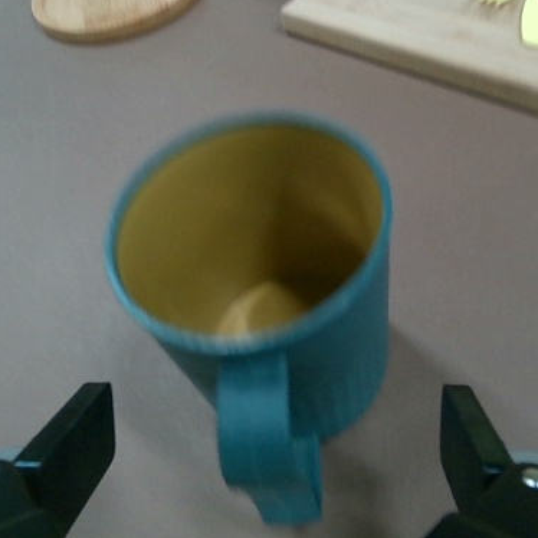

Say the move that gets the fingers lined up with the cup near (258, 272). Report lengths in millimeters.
13 left and 27 up
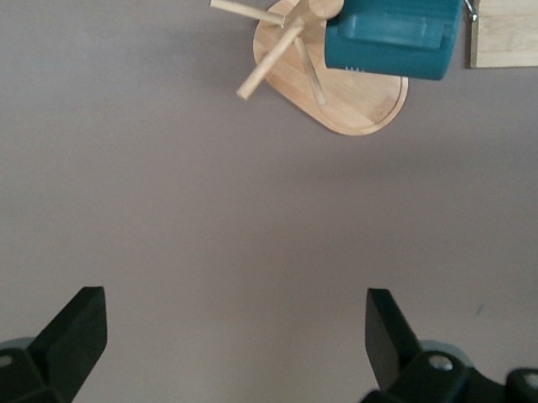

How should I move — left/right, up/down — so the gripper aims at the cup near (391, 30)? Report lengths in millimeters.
102 right and 133 up
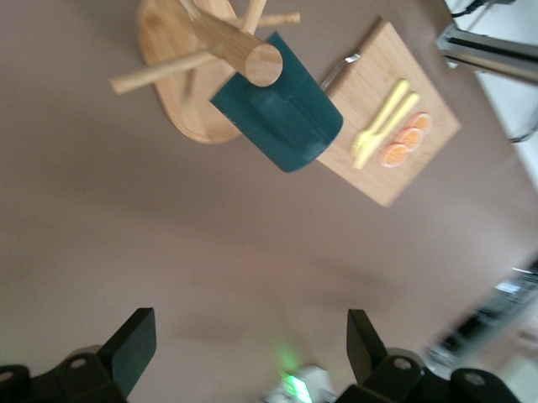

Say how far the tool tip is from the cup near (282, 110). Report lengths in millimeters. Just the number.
150
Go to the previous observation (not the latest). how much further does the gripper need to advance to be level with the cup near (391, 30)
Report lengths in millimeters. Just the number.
165
